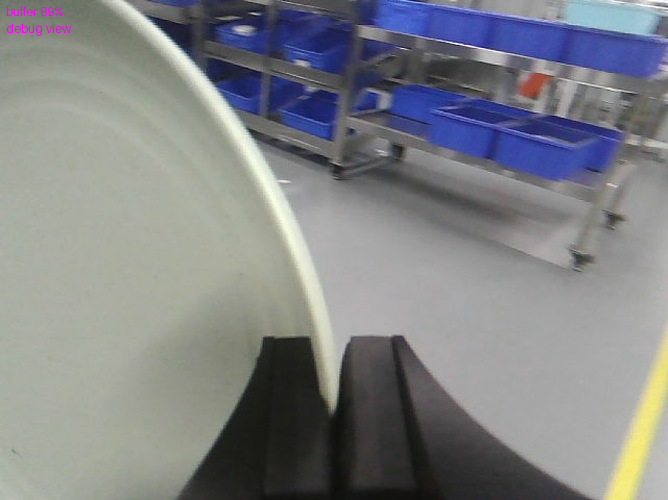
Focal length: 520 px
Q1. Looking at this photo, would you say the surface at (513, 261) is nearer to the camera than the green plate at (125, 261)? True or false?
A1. false

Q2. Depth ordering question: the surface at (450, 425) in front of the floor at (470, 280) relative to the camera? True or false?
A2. true

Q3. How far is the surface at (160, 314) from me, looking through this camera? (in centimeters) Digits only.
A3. 14.8

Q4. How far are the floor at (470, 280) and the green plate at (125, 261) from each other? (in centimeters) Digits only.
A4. 212.0

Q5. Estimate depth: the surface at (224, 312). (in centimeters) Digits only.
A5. 14.0

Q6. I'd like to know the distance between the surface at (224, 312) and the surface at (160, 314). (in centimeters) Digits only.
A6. 2.2

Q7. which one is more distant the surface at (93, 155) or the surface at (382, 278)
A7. surface at (382, 278)

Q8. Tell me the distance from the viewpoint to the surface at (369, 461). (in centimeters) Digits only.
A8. 7.7

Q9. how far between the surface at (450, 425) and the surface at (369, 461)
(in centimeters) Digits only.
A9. 1.3

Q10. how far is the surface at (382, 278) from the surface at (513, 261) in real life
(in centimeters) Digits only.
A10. 66.0

